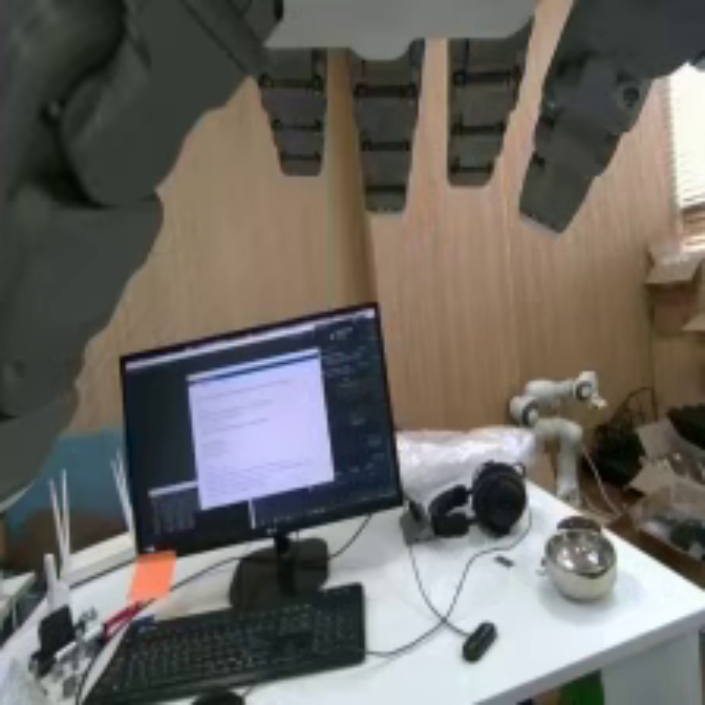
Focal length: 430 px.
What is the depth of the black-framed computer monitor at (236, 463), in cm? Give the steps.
Actual span ≈ 54.1 cm
Edges: (131, 478), (393, 443)
Span in pixels = √((393 - 131)² + (478 - 443)²) = 264 px
Depth = focal length × actual span / span in pixels = 430 × 54.1 / 264 = 88.1 cm
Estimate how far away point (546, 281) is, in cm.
289.4
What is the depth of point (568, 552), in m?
0.734
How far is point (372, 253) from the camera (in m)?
2.518
